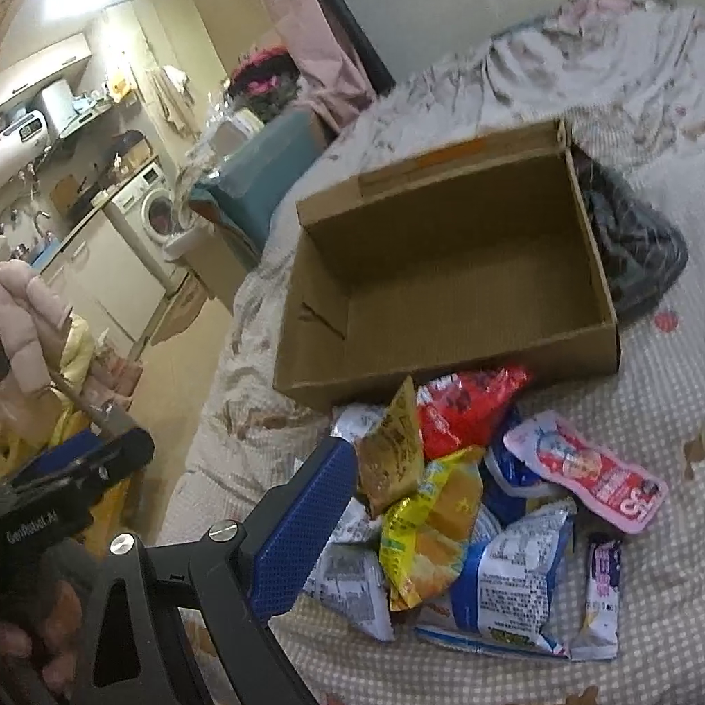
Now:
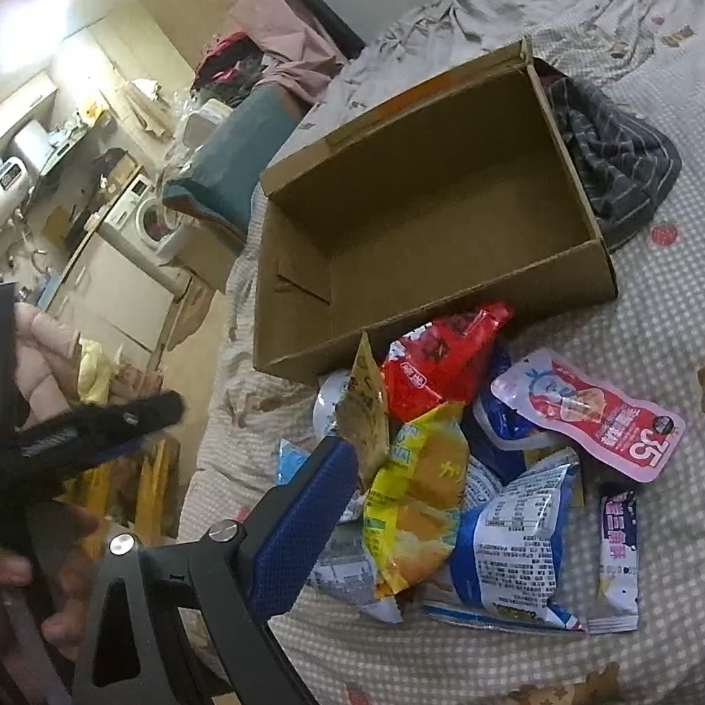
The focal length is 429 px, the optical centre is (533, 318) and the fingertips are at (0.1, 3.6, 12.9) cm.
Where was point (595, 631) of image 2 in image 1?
[577, 659]
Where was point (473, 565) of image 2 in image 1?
[475, 592]
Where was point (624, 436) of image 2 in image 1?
[616, 493]
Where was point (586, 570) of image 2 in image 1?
[571, 605]
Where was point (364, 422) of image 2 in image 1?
[390, 455]
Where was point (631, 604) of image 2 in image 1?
[612, 636]
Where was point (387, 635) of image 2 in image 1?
[376, 652]
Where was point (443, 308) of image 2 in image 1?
[469, 365]
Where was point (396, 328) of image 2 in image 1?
[422, 375]
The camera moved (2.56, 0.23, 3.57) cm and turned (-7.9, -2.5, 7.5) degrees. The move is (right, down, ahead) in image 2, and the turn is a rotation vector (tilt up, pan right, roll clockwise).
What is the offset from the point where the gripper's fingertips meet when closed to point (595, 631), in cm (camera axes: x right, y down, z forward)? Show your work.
In image 1: (577, 659)
Lens distortion: too large to triangulate
Depth ≈ 17.5 cm
Right of the camera ≈ 3.1 cm
Down from the camera ≈ 16.1 cm
From the fingertips = (right, down, depth) − fingertips = (3.1, 16.1, 17.5) − (0.1, 3.6, 12.9) = (3.0, 12.5, 4.6) cm
Is that point where the fingertips would close? no
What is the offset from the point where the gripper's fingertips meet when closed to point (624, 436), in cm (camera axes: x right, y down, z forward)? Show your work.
In image 1: (616, 493)
Lens distortion: too large to triangulate
Depth ≈ 23.0 cm
Right of the camera ≈ 5.1 cm
Down from the camera ≈ 6.6 cm
From the fingertips = (right, down, depth) − fingertips = (5.1, 6.6, 23.0) − (0.1, 3.6, 12.9) = (5.0, 3.0, 10.1) cm
Is that point where the fingertips would close? no
